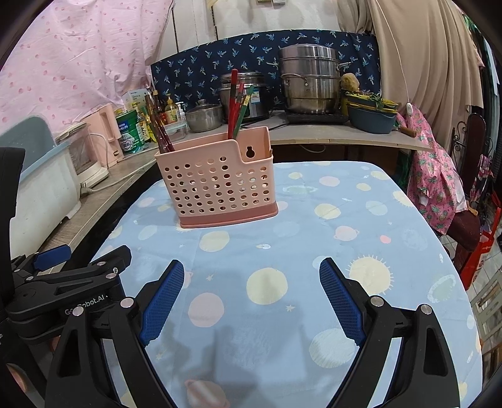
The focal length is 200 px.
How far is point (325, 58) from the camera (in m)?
0.56
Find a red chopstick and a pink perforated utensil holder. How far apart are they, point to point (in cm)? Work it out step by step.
Red chopstick: pixel (234, 71), depth ~ 19.7 cm
Pink perforated utensil holder: pixel (218, 180), depth ~ 29.7 cm
Gap across the image ~ 13.0 cm
Depth gap = 29.7 - 19.7 = 10.0 cm
Distance = sqrt(gap across the image**2 + depth gap**2) = sqrt(13.0**2 + 10.0**2) = 16.4 cm
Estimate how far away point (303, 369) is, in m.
0.14
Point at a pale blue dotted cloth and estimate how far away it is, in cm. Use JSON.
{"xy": [251, 333], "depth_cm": 18.5}
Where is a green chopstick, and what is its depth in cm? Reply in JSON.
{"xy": [241, 114], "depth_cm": 28.5}
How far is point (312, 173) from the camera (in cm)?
45.3
